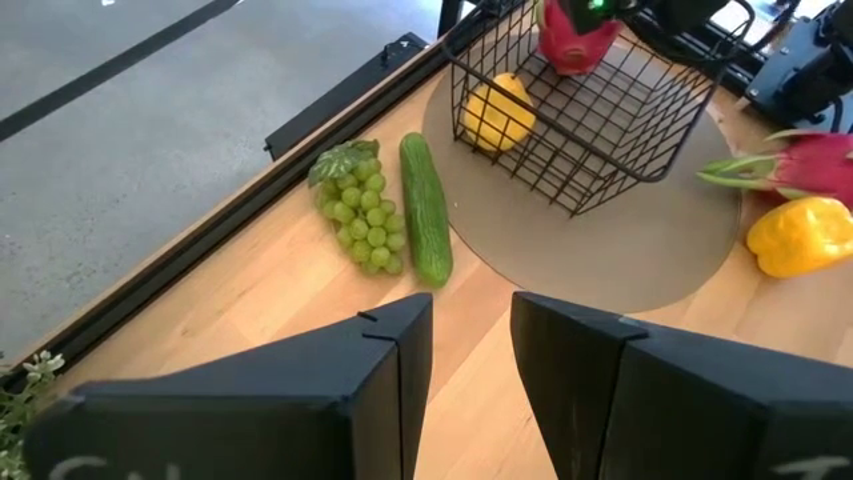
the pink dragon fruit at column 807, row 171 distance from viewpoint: 0.447 metres
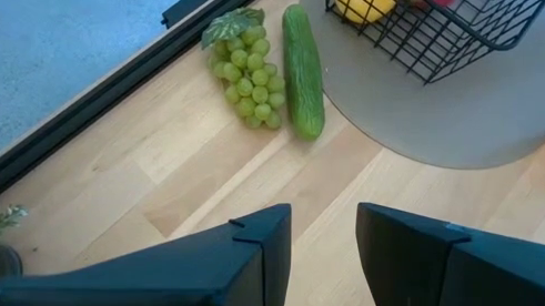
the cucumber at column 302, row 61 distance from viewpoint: 0.398 metres
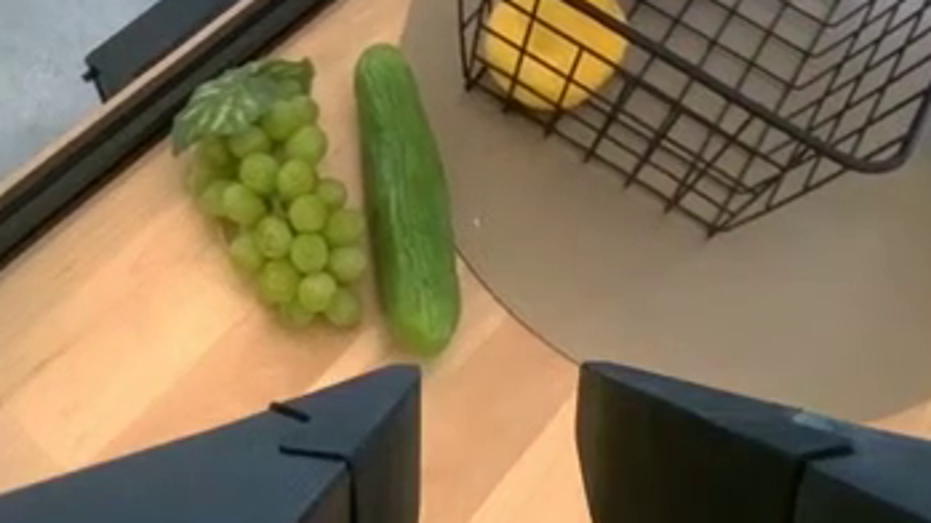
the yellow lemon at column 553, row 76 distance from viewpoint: 0.454 metres
